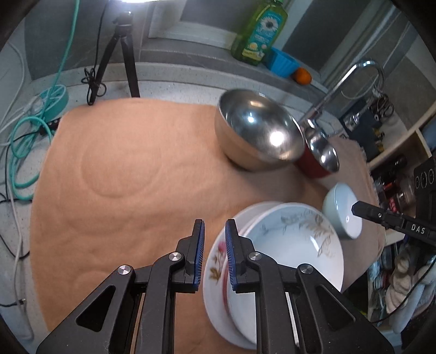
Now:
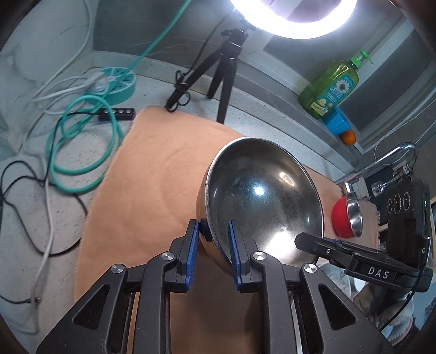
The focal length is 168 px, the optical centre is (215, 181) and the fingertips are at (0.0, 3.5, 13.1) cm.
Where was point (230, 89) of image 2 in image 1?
[133, 65]
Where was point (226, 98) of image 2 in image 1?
[132, 75]
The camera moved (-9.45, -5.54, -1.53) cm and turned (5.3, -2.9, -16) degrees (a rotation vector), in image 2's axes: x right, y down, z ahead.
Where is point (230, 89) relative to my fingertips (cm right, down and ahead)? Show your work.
Match in image 1: (133, 65)
Lens distortion: too large to triangulate
Estimated depth: about 24.3 cm
Right of the camera: about 2.5 cm
Down from the camera: about -14.9 cm
From the fingertips = (right, down, depth) - fingertips = (2.5, -14.9, 24.3) - (0.0, 3.5, 13.1) = (2.5, -18.4, 11.2) cm
Would the fingertips close on that exact spot? no
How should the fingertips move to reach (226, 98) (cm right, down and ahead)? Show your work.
Match in image 1: (132, 75)
Lens distortion: too large to triangulate
Estimated depth: about 25.3 cm
Right of the camera: about 1.8 cm
Down from the camera: about -13.6 cm
From the fingertips = (right, down, depth) - fingertips = (1.8, -13.6, 25.3) - (0.0, 3.5, 13.1) = (1.8, -17.1, 12.2) cm
Would the fingertips close on that exact spot? no
